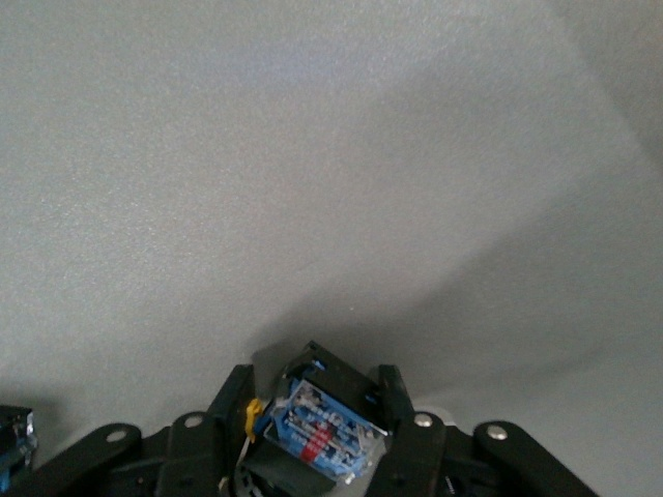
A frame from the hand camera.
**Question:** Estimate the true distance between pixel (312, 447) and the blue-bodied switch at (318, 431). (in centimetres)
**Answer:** 0.6 cm

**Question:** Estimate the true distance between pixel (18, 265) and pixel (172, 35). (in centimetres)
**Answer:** 10.6 cm

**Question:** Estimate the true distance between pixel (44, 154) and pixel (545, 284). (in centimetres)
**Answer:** 19.4 cm

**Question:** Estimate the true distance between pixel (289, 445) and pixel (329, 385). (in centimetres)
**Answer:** 2.3 cm

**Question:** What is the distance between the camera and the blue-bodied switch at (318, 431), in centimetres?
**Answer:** 13.1 cm

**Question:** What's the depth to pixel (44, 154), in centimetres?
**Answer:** 14.6 cm

